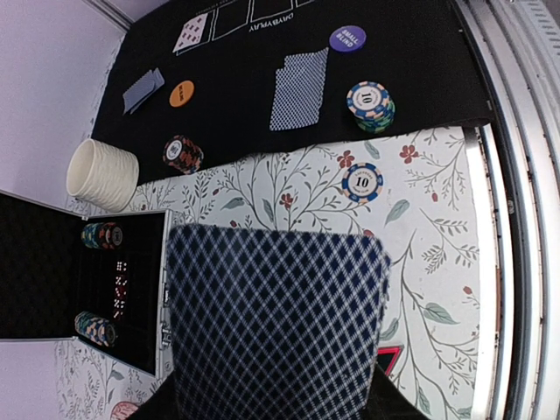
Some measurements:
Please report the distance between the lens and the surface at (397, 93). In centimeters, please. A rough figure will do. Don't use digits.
twenty-eight centimetres

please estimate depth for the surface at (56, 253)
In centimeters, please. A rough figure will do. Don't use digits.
thirty-seven centimetres

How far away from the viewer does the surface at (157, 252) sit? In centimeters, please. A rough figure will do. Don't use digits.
thirty-three centimetres

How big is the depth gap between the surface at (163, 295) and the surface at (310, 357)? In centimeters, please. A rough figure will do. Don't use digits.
twenty-five centimetres

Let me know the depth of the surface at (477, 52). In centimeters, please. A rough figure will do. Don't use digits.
twenty-five centimetres

